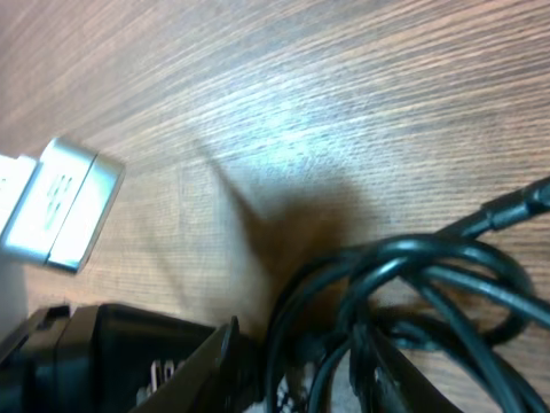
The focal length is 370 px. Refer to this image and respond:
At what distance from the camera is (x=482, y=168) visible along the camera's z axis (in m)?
0.124

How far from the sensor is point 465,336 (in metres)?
0.115

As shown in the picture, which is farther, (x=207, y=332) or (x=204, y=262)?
(x=204, y=262)

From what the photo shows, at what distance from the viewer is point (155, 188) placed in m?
0.245

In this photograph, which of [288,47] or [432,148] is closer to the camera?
[432,148]

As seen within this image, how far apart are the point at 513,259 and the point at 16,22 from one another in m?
0.496

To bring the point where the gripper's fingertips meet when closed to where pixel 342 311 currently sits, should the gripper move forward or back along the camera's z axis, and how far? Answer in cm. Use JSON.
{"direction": "forward", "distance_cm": 5.1}

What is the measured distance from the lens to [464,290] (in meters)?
0.128

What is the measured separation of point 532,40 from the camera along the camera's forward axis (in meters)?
0.114

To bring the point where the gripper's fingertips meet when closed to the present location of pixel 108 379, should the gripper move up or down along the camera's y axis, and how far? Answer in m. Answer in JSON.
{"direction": "down", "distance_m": 0.021}

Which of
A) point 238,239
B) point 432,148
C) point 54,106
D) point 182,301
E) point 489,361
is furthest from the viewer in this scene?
point 54,106

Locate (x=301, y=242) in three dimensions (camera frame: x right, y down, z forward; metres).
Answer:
(0.013, 0.017, 0.172)

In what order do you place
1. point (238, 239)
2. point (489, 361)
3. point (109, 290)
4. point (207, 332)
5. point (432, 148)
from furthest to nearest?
point (109, 290), point (238, 239), point (207, 332), point (432, 148), point (489, 361)

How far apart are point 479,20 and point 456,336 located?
0.363 feet

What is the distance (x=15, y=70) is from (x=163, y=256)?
0.313 m

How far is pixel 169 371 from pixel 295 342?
58 mm

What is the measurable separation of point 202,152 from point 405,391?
179mm

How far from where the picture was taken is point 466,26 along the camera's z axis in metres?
0.127

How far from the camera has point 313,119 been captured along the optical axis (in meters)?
0.168

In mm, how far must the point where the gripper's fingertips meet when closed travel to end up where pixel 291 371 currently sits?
89

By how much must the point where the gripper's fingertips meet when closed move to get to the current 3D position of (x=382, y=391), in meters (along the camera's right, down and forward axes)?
(0.014, 0.001, -0.024)

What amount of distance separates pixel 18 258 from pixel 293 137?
0.115 meters

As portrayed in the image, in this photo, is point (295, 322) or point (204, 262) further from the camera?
point (204, 262)

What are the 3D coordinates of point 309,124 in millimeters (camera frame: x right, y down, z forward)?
(16, -37, 169)

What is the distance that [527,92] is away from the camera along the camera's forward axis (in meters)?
0.115

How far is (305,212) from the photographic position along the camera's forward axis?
0.171 m

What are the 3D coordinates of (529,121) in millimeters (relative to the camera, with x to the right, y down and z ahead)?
(83, -28, 115)
